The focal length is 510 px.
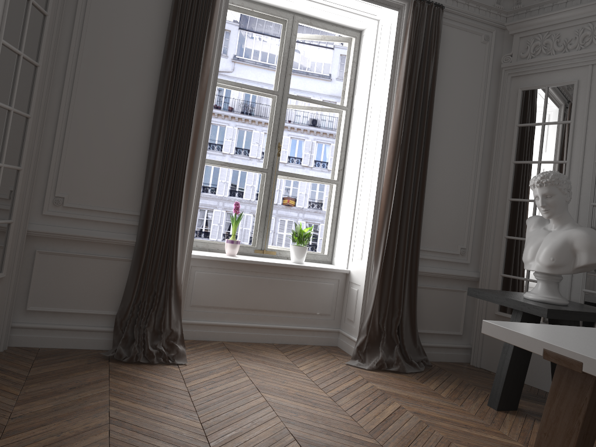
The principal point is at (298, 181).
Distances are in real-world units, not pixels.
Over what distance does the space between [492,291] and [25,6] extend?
11.9 ft

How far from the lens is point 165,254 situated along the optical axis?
3.67 m

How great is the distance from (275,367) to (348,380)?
54cm

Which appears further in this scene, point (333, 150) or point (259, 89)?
point (333, 150)

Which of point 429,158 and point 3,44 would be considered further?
point 429,158

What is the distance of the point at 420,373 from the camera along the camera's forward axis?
409 cm

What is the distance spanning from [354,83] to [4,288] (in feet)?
11.4

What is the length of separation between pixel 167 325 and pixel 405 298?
1964mm

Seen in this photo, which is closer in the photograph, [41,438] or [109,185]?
[41,438]

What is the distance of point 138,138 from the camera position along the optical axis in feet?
12.3

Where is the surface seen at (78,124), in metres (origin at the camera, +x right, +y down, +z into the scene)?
(-1.54, -0.40, 3.60)

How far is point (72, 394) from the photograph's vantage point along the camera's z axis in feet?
9.05

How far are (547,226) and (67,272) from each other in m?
3.42

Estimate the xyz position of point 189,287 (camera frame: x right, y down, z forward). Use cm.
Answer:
(-89, 87, 420)

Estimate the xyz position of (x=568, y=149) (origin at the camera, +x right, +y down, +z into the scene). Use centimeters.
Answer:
(220, -26, 419)

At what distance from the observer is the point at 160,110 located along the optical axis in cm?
370

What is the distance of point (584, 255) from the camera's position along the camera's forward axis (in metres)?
3.38

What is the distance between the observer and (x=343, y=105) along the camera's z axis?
5.20 m

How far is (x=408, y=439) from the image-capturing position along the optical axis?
109 inches

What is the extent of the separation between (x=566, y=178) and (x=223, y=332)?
2.88 m

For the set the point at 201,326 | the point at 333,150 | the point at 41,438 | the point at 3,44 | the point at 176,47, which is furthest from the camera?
the point at 333,150

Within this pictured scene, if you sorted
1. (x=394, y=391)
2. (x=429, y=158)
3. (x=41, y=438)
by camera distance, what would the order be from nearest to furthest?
(x=41, y=438), (x=394, y=391), (x=429, y=158)

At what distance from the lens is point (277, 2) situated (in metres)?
4.70
